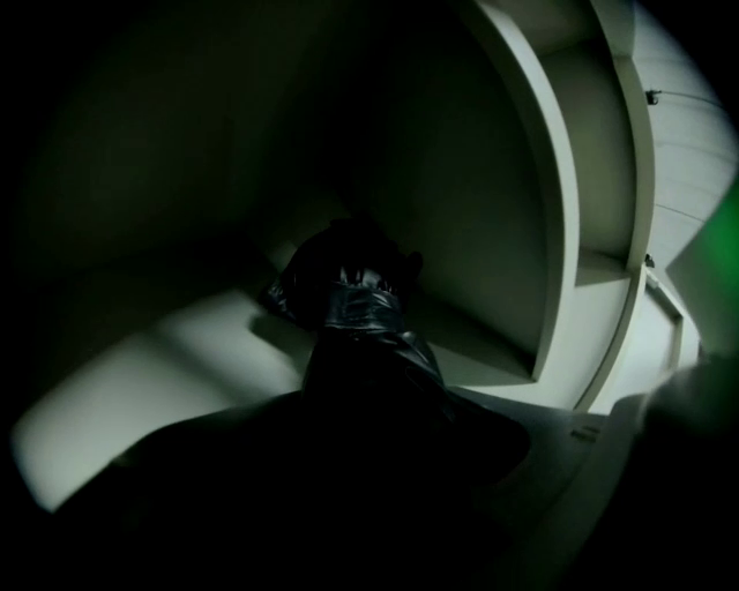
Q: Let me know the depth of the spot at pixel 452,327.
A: 234 mm.
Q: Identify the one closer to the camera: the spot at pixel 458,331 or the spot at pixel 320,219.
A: The spot at pixel 458,331.
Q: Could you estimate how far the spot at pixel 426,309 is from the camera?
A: 284 mm.
